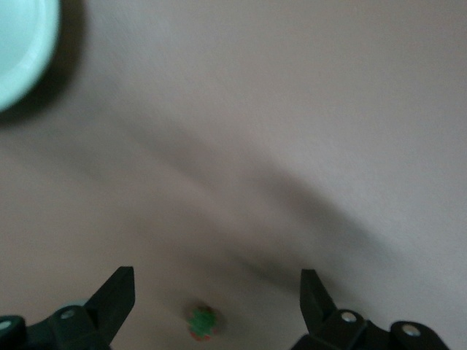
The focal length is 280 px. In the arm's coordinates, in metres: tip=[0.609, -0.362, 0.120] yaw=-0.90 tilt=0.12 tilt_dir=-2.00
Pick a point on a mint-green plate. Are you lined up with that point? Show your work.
Mint-green plate: pixel (30, 22)
Spot straight below the gripper: (218, 216)
Offset right in the picture ≈ -0.149 m
Offset up in the picture ≈ 0.176 m
Picture right, in the arm's axes = (cos(yaw), sin(yaw)) = (cos(-0.90), sin(-0.90)) = (0.622, -0.783)
Picture up, in the arm's axes = (-sin(yaw), cos(yaw)) = (0.783, 0.622)
Move = offset right × picture right + offset up × picture up = -0.149 × (0.622, -0.783) + 0.176 × (0.783, 0.622) = (0.045, 0.226) m
Goal = tip + move = (0.609, -0.362) + (0.045, 0.226) = (0.654, -0.136) m
Distance to move = √(0.045² + 0.226²) = 0.230 m
Lined up (within 0.02 m)? 0.230 ≥ 0.02, so no
